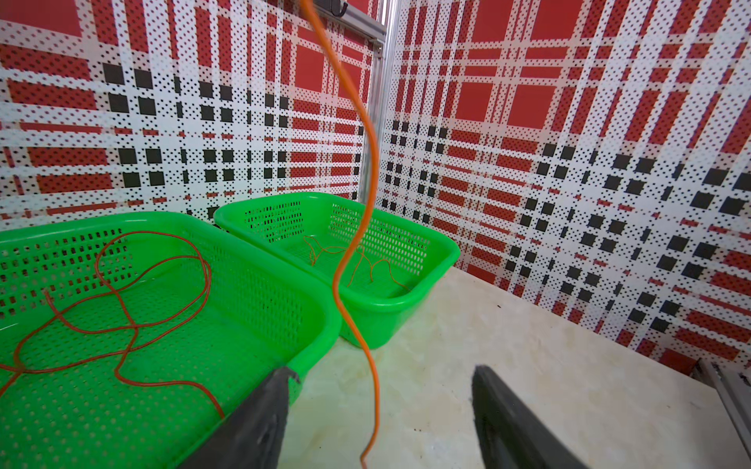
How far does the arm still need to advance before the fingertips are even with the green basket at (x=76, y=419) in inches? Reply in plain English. 3.0 in or so.
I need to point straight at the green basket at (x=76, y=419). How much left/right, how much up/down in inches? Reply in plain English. 10.2 in to the left and 5.8 in down, then it's aligned.
